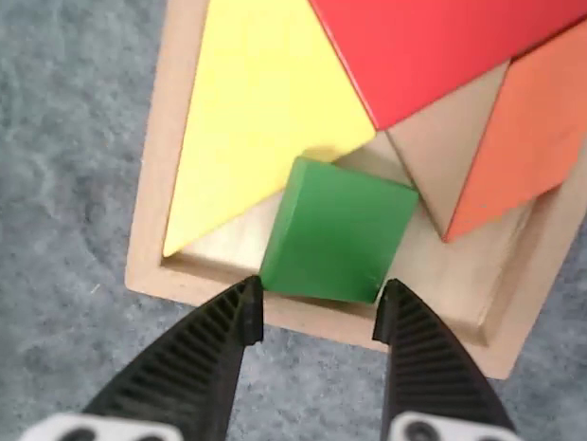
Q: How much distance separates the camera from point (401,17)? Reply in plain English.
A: Judging by eye, point (401,17) is 10.7cm from the camera.
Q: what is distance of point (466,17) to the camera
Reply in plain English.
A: Seen from the camera, point (466,17) lies at a depth of 10.6cm.
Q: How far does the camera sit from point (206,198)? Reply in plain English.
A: Point (206,198) has a depth from the camera of 12.3cm.
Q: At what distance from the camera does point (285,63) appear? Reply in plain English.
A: Point (285,63) appears at a camera distance of 11.2cm.
